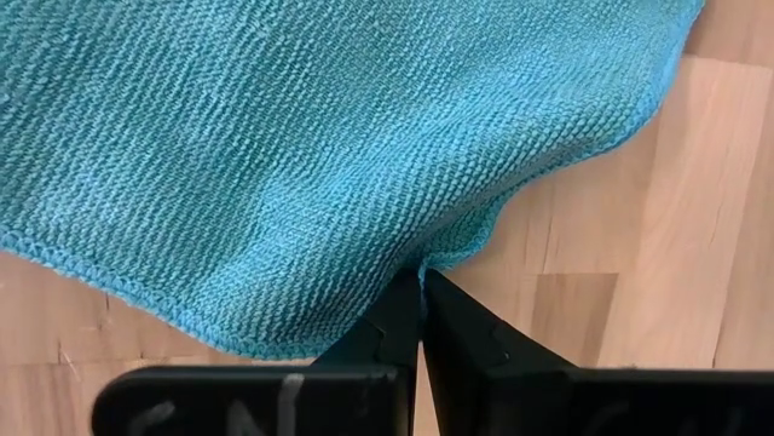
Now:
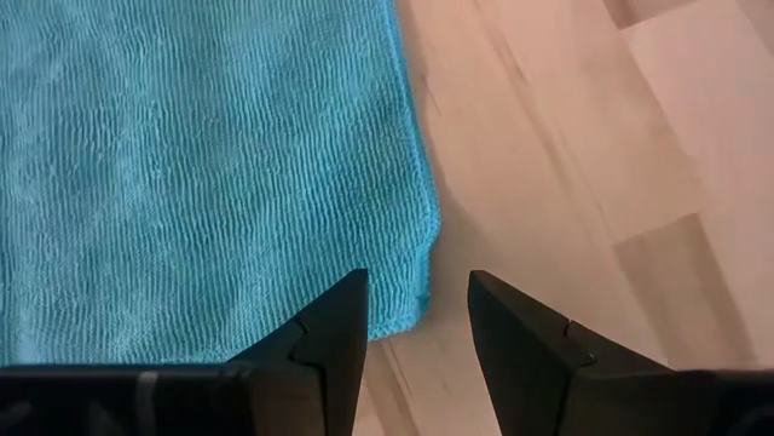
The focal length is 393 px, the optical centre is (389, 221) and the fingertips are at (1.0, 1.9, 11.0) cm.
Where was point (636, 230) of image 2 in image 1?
[565, 268]
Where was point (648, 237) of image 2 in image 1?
[570, 279]
